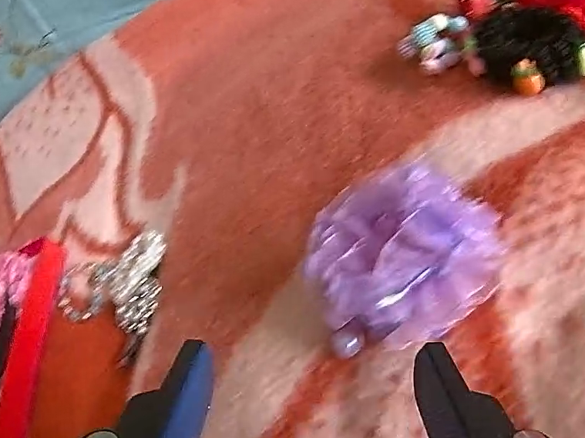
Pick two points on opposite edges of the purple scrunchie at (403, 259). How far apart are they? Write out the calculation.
Actual size: about 7.1 cm
Edges: (321, 291), (498, 217)
Apparent size = sqrt((498 - 321)^2 + (291 - 217)^2) = 192 px
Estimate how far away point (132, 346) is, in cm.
30.4
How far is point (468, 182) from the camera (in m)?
0.203
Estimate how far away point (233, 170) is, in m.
0.327
